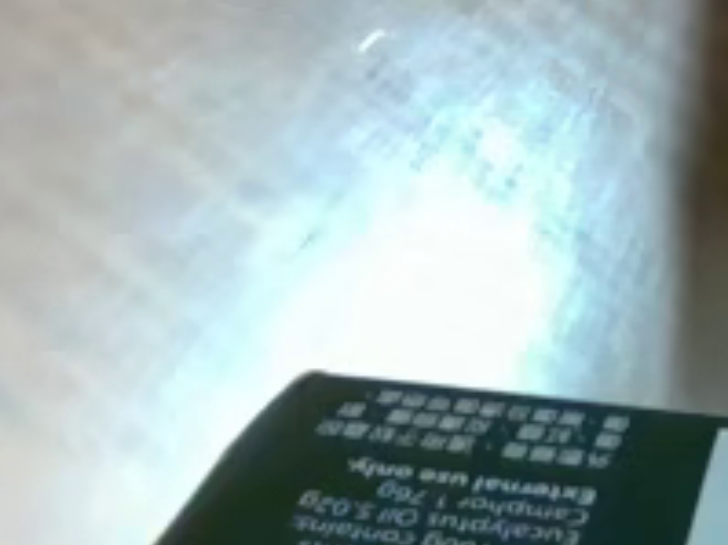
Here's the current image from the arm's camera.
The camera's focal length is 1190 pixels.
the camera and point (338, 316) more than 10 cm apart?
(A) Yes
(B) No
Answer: A
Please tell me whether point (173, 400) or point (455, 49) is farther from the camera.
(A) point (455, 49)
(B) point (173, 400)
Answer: B
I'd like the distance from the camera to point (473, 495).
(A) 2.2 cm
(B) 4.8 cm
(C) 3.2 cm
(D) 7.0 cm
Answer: D
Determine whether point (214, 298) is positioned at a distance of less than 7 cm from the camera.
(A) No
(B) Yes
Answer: A
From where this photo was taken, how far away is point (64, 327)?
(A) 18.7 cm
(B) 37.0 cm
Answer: A
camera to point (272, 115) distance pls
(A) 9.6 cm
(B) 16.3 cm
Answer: B
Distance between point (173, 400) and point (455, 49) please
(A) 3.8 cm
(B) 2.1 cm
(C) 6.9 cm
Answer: C
